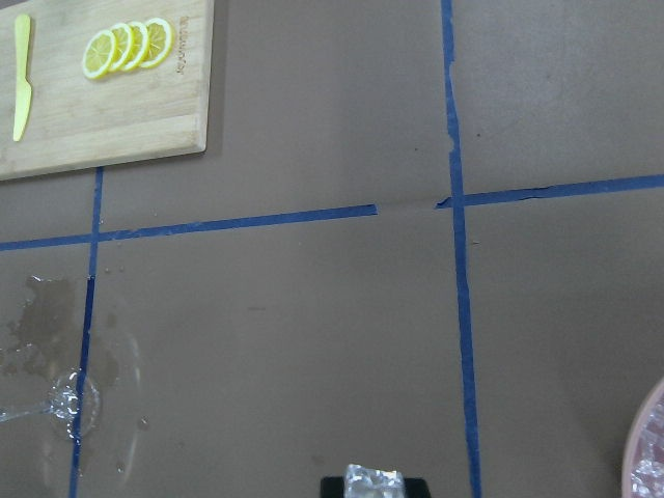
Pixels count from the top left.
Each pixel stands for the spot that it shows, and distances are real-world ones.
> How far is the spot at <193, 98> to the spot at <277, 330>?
About 26.0 centimeters
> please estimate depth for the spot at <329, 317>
About 43.2 centimeters
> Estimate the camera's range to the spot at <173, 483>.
About 45.1 centimeters
